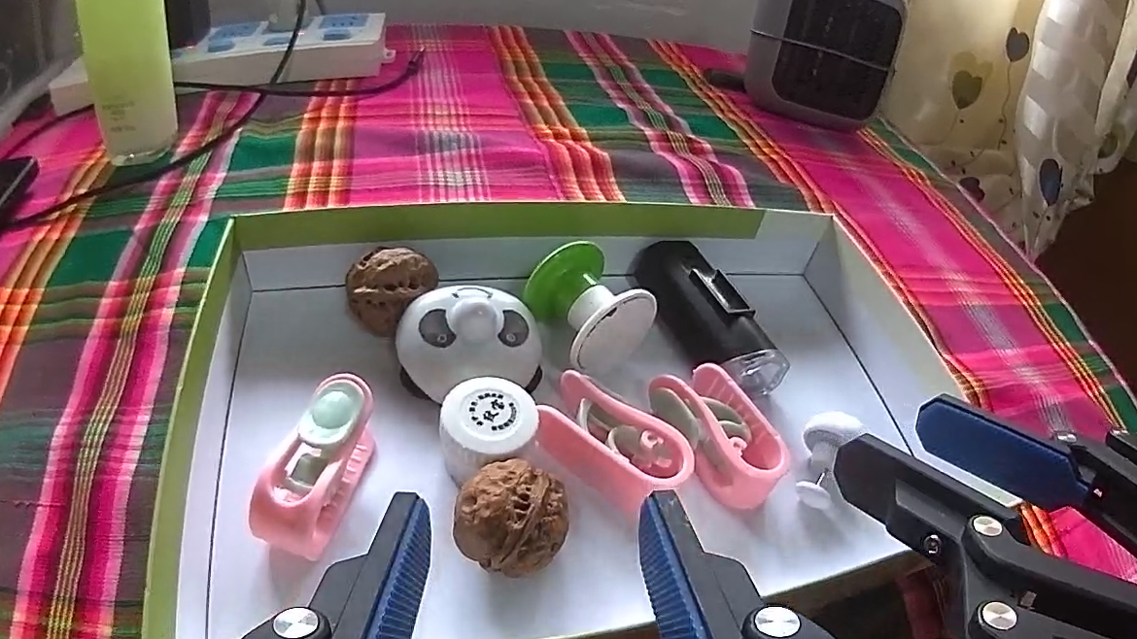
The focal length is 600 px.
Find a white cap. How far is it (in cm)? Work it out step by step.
Location: (488, 426)
Edge pixels: (440, 443), (533, 399)
Apparent size = √((533 - 440)² + (443 - 399)²) = 103 px
True size ≈ 2.8 cm
Distance from the camera = focal length × true size / apparent size = 600 × 2.8 / 103 = 16.3 cm
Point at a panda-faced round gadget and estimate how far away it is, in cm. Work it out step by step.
Location: (468, 332)
Edge pixels: (396, 350), (538, 329)
Apparent size = √((538 - 396)² + (350 - 329)²) = 144 px
True size ≈ 4.4 cm
Distance from the camera = focal length × true size / apparent size = 600 × 4.4 / 144 = 18.3 cm
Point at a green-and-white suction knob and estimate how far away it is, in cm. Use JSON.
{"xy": [595, 303], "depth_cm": 18.1}
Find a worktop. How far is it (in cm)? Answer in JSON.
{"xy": [534, 133], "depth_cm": 31.4}
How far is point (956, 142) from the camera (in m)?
0.569
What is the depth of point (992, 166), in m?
0.558
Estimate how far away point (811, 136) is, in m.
0.384
